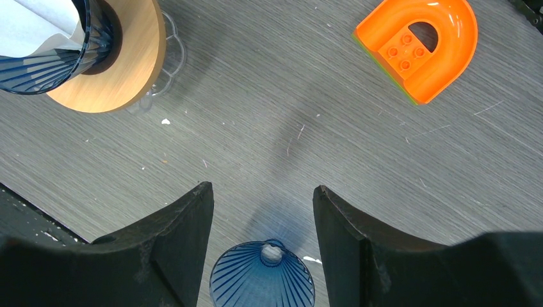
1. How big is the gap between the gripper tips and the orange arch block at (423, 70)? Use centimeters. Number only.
20
